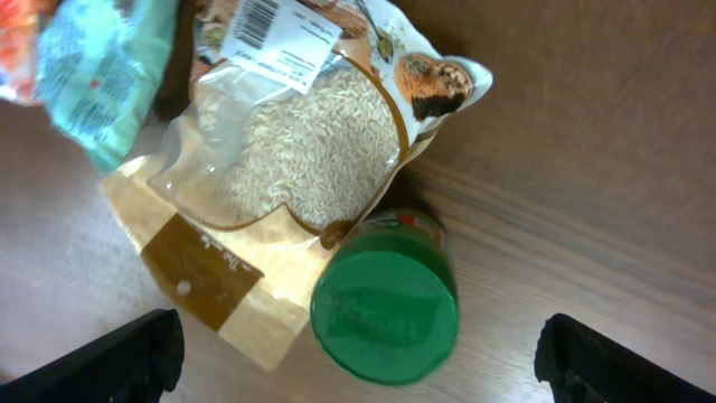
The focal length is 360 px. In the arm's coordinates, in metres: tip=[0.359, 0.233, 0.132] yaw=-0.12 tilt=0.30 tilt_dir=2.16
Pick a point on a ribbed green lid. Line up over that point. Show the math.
Ribbed green lid: at (384, 303)
Where the gripper would land: (383, 256)
Error right in the image ≈ 0.001 m
Error up in the image ≈ -0.021 m
Image right, in the arm's axes = (cos(yaw), sin(yaw)) = (cos(-0.12), sin(-0.12)) = (0.993, -0.120)
Image up, in the arm's axes = (-sin(yaw), cos(yaw)) = (0.120, 0.993)
Move = error right × image right + error up × image up = 0.001 × (0.993, -0.120) + (-0.021) × (0.120, 0.993) = (-0.002, -0.021) m
Goal = tip + move = (0.359, 0.233) + (-0.002, -0.021) = (0.357, 0.212) m
Length of the move = √((-0.002)² + (-0.021)²) = 0.021 m
Lined up to begin with (within 0.02 m)? 0.021 ≥ 0.02, so no
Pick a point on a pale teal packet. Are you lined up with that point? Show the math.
Pale teal packet: at (105, 39)
Where the gripper would land: (383, 256)
Error right in the image ≈ -0.172 m
Error up in the image ≈ 0.103 m
Image right, in the arm's axes = (cos(yaw), sin(yaw)) = (cos(-0.12), sin(-0.12)) = (0.993, -0.120)
Image up, in the arm's axes = (-sin(yaw), cos(yaw)) = (0.120, 0.993)
Move = error right × image right + error up × image up = -0.172 × (0.993, -0.120) + 0.103 × (0.120, 0.993) = (-0.158, 0.123) m
Goal = tip + move = (0.359, 0.233) + (-0.158, 0.123) = (0.201, 0.356) m
Length of the move = √((-0.158)² + 0.123²) = 0.200 m
Lined up (within 0.02 m)? 0.200 ≥ 0.02, so no
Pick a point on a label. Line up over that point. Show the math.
Label: at (280, 40)
Where the gripper would land: (383, 256)
Error right in the image ≈ -0.060 m
Error up in the image ≈ 0.096 m
Image right, in the arm's axes = (cos(yaw), sin(yaw)) = (cos(-0.12), sin(-0.12)) = (0.993, -0.120)
Image up, in the arm's axes = (-sin(yaw), cos(yaw)) = (0.120, 0.993)
Move = error right × image right + error up × image up = -0.060 × (0.993, -0.120) + 0.096 × (0.120, 0.993) = (-0.048, 0.103) m
Goal = tip + move = (0.359, 0.233) + (-0.048, 0.103) = (0.311, 0.336) m
Length of the move = √((-0.048)² + 0.103²) = 0.114 m
Lined up to begin with (within 0.02 m)? 0.114 ≥ 0.02, so no
